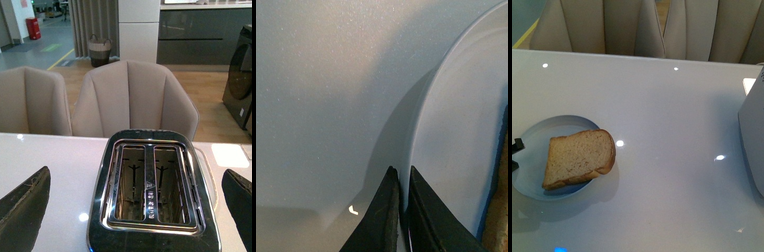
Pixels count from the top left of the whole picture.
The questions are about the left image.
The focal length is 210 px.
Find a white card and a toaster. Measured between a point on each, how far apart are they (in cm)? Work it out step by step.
White card: at (229, 154), depth ≈ 63.5 cm
Toaster: at (103, 210), depth ≈ 25.7 cm
Gap in the image plane ≈ 35.9 cm
Depth gap = 63.5 - 25.7 = 37.8 cm
Total distance = sqrt(gap in the image plane^2 + depth gap^2) = sqrt(35.9^2 + 37.8^2) = 52.1 cm
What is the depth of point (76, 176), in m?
0.574
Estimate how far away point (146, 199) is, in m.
0.267
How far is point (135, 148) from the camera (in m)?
0.366
